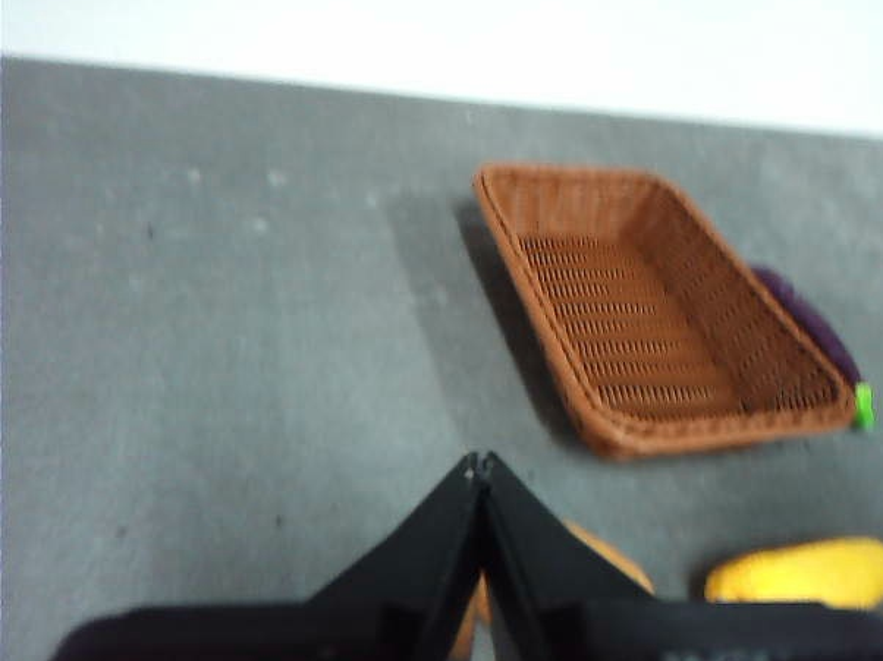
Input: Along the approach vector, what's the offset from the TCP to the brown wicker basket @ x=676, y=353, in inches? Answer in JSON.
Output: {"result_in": 14.3}
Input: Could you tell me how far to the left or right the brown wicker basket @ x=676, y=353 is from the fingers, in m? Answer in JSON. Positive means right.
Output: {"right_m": 0.152}
